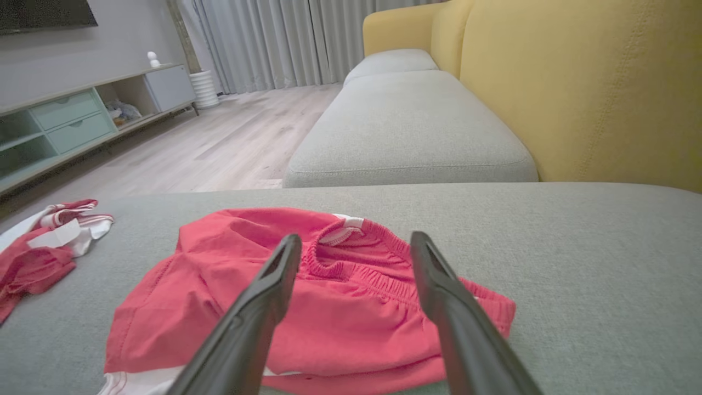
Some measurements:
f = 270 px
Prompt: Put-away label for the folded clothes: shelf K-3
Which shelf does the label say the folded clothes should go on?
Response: Shelf K-3

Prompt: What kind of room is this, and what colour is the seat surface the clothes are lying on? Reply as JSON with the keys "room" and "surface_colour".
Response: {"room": "living room", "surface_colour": "grey"}

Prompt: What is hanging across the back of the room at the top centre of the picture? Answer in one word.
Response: Curtains

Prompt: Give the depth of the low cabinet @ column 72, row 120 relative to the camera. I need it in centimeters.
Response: approximately 166.7 centimeters

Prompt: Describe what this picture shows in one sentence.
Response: A two-fingered gripper is held over a red garment with an elastic waistband lying on a grey sofa seat, with another red and white garment to the left and a living room behind.

